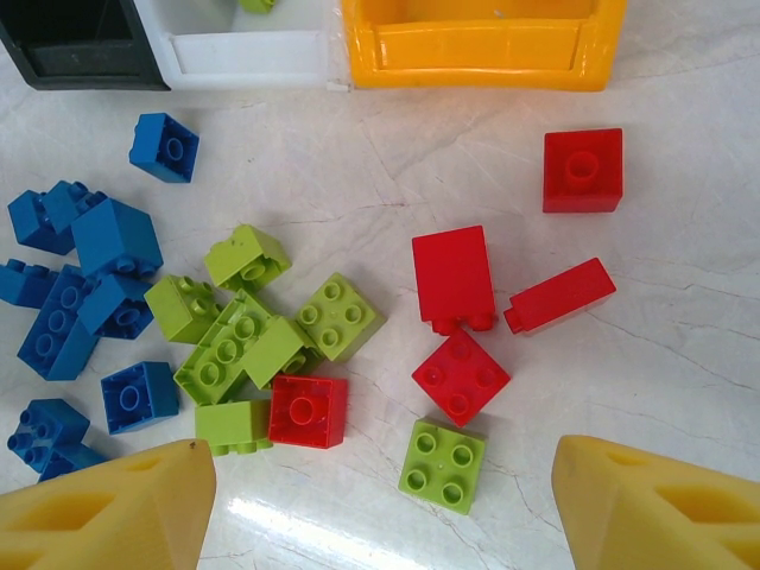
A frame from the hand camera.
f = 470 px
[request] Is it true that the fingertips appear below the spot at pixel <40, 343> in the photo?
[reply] yes
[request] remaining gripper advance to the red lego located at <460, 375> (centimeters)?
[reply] 10.0
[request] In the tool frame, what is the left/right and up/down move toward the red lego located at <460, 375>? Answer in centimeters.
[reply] right 3.6 and down 5.4
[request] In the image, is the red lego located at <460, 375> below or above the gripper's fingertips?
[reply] above
